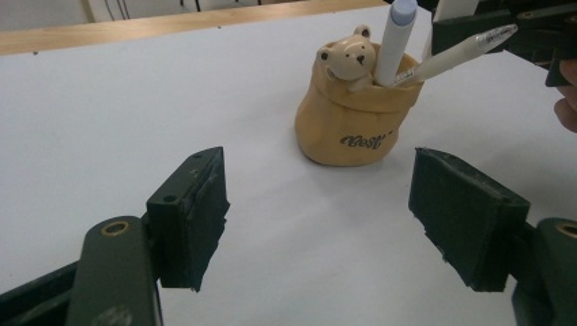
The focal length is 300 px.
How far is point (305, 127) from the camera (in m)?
0.23
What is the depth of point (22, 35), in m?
0.35
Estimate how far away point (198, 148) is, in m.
0.24
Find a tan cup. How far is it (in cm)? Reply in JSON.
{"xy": [347, 122], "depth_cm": 20.6}
